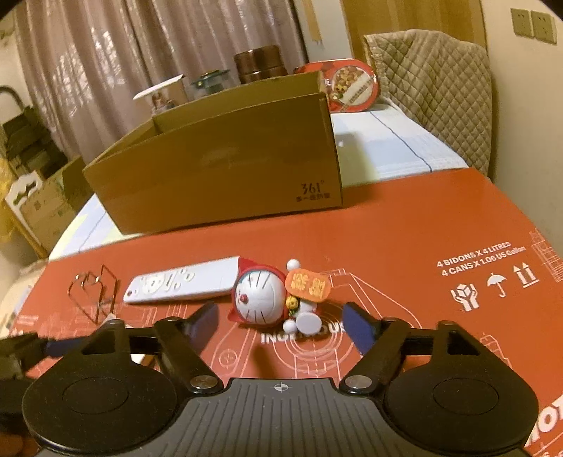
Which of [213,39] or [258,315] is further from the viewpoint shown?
[213,39]

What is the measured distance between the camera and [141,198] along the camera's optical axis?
30.5cm

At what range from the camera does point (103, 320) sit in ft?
0.789

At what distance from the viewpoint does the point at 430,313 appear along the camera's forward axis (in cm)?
16.8

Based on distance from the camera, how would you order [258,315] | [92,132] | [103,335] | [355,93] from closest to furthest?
[103,335] < [258,315] < [355,93] < [92,132]

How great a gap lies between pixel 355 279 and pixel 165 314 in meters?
0.180

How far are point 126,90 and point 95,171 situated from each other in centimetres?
140.5

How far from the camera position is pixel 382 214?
0.868 ft

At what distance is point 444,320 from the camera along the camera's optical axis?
0.519 feet

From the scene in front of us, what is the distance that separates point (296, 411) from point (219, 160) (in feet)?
0.828

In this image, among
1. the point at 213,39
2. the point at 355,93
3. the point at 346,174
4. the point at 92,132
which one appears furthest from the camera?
the point at 92,132

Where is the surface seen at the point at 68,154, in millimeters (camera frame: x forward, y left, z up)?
(1390, 1597, 660)

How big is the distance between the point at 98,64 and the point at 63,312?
1.634 m

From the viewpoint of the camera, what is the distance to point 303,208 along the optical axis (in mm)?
293

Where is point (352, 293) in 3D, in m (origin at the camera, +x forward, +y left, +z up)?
(0.202, -0.056, -0.040)

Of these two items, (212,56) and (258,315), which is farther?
(212,56)

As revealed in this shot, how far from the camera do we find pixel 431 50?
472mm

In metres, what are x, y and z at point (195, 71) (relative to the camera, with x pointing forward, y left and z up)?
(1.203, 0.496, 0.981)

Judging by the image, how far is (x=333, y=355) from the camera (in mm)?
167

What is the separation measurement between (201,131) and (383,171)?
0.233 m

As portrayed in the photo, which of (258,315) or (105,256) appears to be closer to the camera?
(258,315)

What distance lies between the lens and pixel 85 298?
0.903 feet

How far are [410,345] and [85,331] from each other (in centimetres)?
32.1
